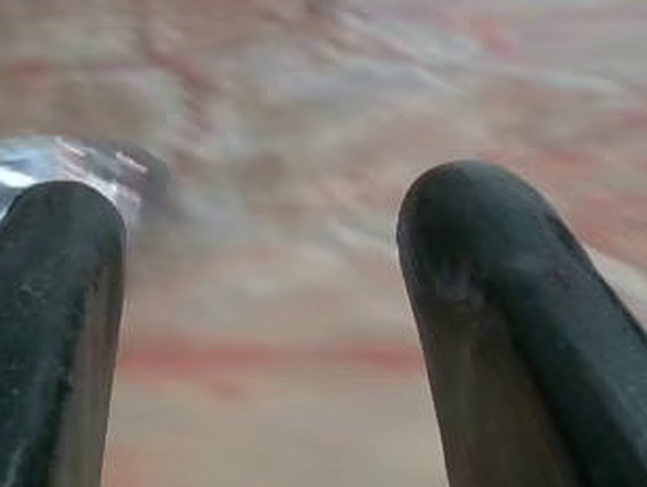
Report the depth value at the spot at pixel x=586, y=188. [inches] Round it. Roughly 20 inches from the viewpoint.
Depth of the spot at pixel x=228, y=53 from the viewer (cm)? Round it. Depth: 77 centimeters.
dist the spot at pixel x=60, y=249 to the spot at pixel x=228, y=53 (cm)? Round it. 72 centimeters
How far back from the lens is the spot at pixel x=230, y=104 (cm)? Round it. Maybe 64 centimeters.
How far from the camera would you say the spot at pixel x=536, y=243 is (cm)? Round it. Its depth is about 9 centimeters.
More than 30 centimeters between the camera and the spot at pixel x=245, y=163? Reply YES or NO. YES.
